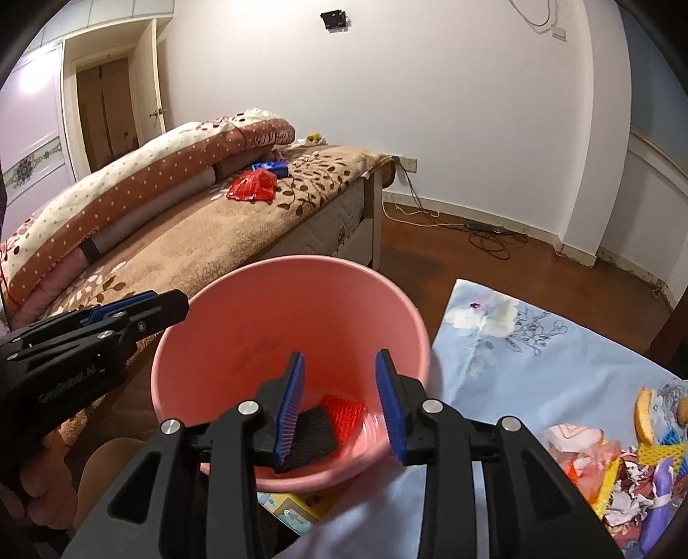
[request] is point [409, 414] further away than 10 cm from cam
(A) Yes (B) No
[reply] B
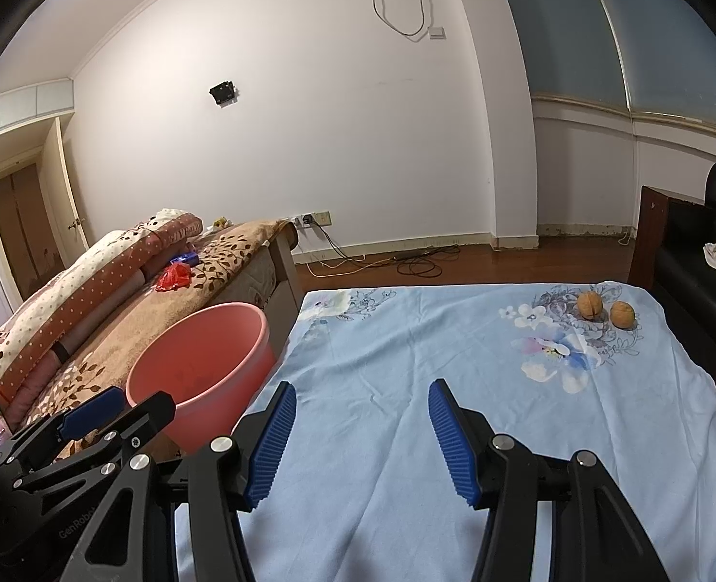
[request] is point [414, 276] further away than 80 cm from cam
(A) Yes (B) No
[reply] A
